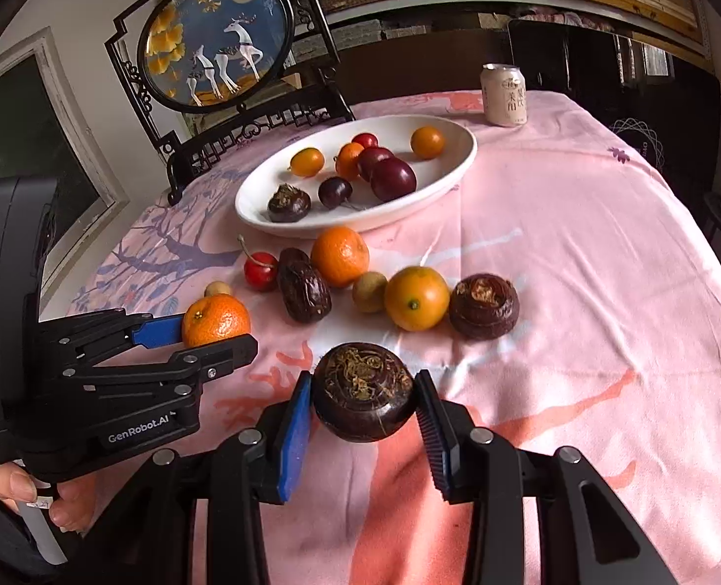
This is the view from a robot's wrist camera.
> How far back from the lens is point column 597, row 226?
7.2 in.
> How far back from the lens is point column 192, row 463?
2.6 in.
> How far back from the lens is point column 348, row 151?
11.3 in.
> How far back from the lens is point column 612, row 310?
5.4 in.
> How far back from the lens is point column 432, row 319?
6.0 in.
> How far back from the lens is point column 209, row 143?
19.9 in.
